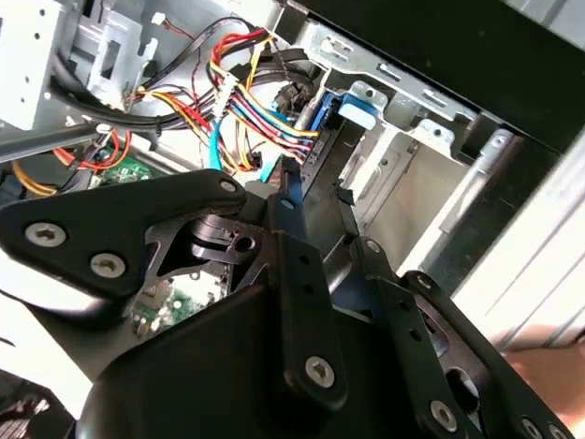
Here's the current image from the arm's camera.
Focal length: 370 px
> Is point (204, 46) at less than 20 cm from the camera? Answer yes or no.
no
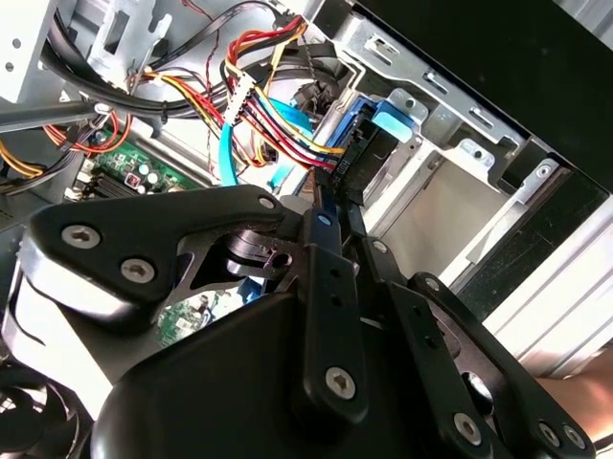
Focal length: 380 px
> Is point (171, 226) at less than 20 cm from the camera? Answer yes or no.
yes
